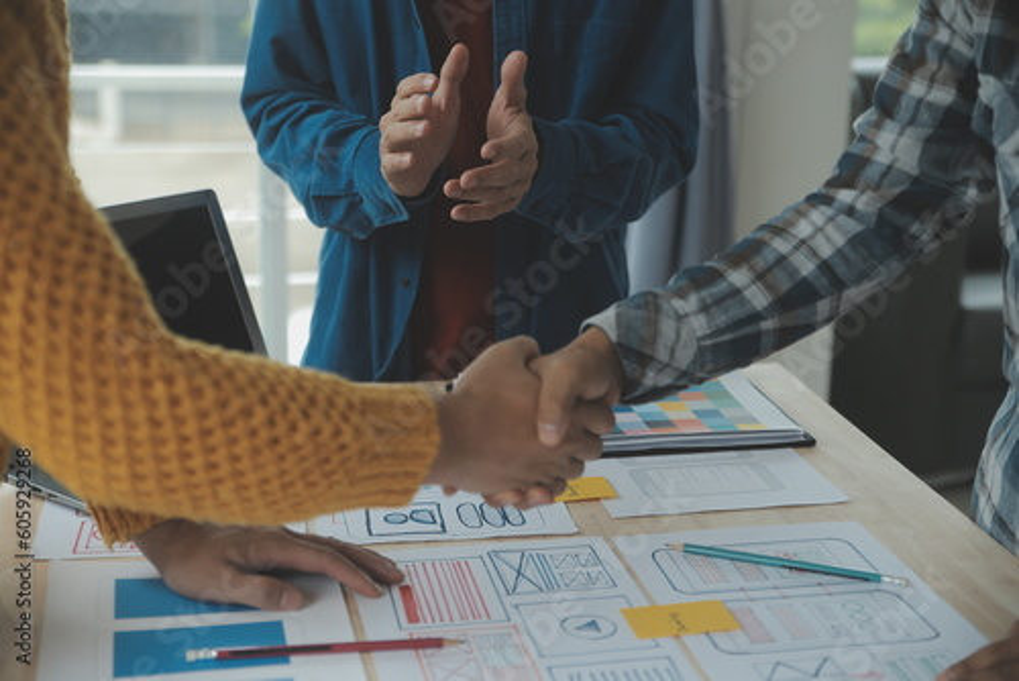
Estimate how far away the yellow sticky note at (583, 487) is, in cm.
142.7
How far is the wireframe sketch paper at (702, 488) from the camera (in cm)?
144.7
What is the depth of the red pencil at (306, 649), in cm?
109.3
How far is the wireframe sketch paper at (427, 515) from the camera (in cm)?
135.4
